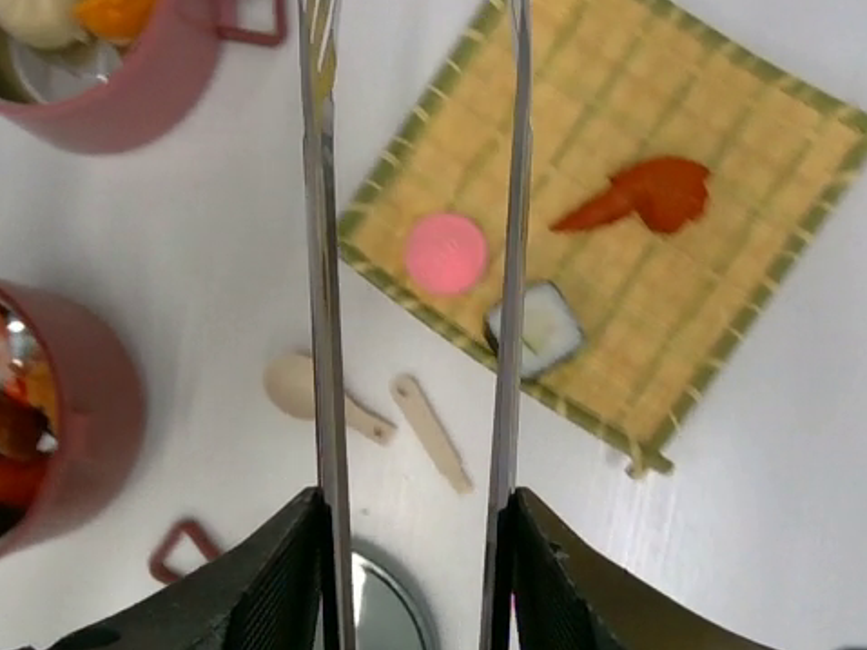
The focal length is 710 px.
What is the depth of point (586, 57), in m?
0.377
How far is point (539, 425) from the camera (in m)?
0.388
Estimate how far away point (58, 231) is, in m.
0.414
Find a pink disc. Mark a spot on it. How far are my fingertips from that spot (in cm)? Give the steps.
Where the fingertips would meet: at (413, 495), depth ≈ 14.9 cm
Pink disc: at (445, 242), depth ≈ 37.8 cm
Forward = object depth − fingertip depth = 37.8 − 14.9 = 22.9 cm
Right of the fingertips ≈ 1.1 cm
Down from the fingertips ≈ -10.3 cm
Straight-line distance = √(forward² + right² + down²) = √(22.9² + 1.1² + (-10.3)²) = 25.1 cm
